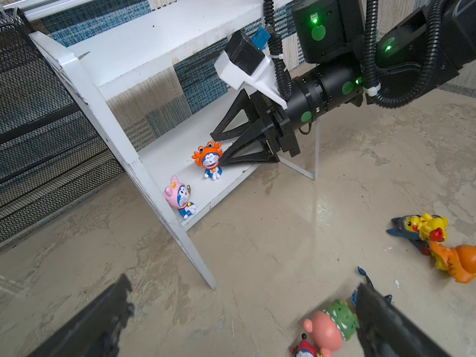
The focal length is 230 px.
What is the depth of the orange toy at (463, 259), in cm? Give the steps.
Real size ≈ 4.8 cm
Endpoints: (462, 282), (465, 245)
Apparent size = √((465 − 462)² + (282 − 245)²) = 37 px
Distance from the camera = focal length × real size / apparent size = 230 × 4.8 / 37 = 29.8 cm
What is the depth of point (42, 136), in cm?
53.4
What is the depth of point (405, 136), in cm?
52.9
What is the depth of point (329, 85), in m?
0.273
